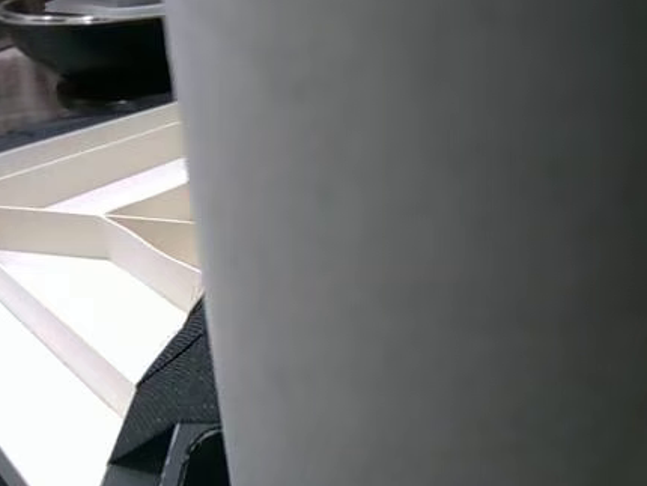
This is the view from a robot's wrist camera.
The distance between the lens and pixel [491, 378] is 5.0 centimeters.
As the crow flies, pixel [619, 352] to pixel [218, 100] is 3.9 centimeters.
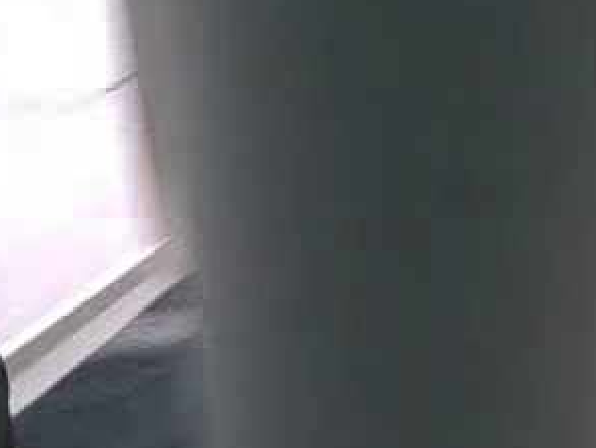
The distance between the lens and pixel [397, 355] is 4.3 centimeters.
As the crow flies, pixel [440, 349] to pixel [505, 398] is 0.4 centimeters.
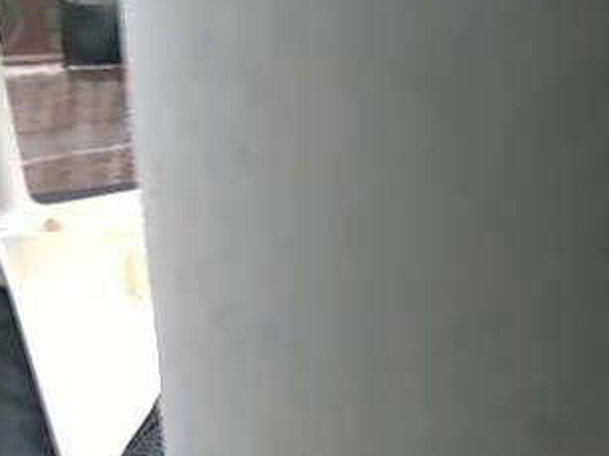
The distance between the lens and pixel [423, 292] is 4.6 centimeters.
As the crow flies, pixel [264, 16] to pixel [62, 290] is 40.8 centimeters.
